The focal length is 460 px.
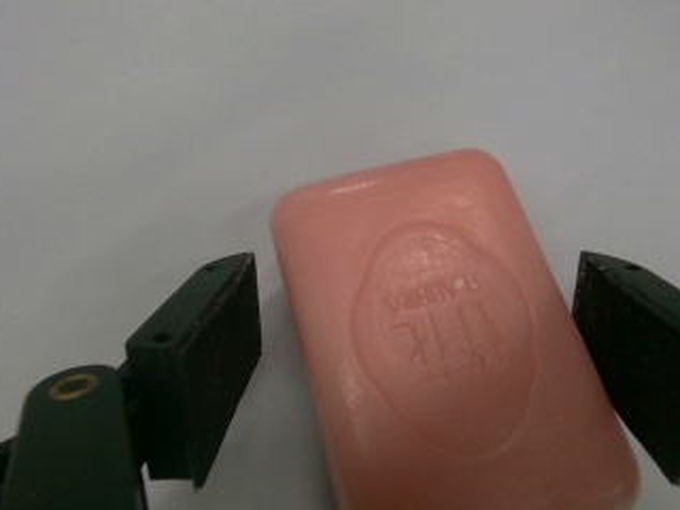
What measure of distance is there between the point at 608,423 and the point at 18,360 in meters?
0.128

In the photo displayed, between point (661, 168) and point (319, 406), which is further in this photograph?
point (661, 168)

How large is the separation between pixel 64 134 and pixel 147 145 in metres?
0.024

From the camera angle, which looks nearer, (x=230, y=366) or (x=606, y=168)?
(x=230, y=366)

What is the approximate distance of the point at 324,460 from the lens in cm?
10.3

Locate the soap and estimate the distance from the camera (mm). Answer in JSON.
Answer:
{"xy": [455, 341], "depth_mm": 83}

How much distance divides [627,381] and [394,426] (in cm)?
4.0

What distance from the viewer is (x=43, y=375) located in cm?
11.2

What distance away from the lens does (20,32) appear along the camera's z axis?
0.150 meters

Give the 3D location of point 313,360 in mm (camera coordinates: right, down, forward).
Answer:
(-5, 19, 86)

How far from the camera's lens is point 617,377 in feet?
0.252

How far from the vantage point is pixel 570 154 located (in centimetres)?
12.8

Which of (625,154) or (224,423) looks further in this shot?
(625,154)

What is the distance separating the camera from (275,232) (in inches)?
3.81

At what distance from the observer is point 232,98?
0.455 feet

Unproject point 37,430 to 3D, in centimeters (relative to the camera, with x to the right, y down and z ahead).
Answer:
(-3.7, 2.1, 5.8)

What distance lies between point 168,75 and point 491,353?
0.123 m

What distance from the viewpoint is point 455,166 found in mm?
98
